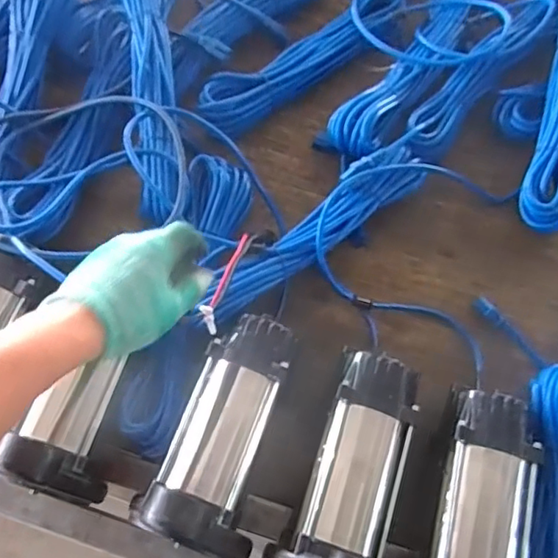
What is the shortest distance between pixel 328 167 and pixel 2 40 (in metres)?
0.456

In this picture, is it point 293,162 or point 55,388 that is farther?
point 293,162

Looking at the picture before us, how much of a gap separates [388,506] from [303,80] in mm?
551

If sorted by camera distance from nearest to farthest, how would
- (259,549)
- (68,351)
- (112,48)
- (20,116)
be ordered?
(68,351), (259,549), (20,116), (112,48)

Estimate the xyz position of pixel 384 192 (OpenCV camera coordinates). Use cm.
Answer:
(12.7, -10.4, 69.1)

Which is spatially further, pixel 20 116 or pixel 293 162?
pixel 293 162

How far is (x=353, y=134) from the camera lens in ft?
2.356

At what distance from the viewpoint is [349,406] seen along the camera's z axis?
55.9cm

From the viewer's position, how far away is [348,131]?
71.8 centimetres

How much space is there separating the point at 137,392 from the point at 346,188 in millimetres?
335

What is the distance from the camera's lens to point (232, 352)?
0.576 m

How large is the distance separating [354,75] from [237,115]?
0.192m

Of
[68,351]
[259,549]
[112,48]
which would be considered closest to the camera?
[68,351]

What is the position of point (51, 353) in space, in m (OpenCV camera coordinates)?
(-0.153, 0.050, 0.367)

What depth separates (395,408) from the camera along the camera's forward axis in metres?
0.557

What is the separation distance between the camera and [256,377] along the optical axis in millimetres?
561

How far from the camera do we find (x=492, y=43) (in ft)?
2.533

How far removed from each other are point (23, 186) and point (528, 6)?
723 mm

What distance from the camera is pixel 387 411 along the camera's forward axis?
556 mm

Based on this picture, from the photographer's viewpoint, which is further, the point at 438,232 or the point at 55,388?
the point at 438,232

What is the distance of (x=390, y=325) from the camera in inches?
26.40

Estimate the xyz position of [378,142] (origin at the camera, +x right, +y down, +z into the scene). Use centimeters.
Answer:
(12.6, -17.1, 72.7)

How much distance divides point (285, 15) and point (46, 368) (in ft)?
2.160
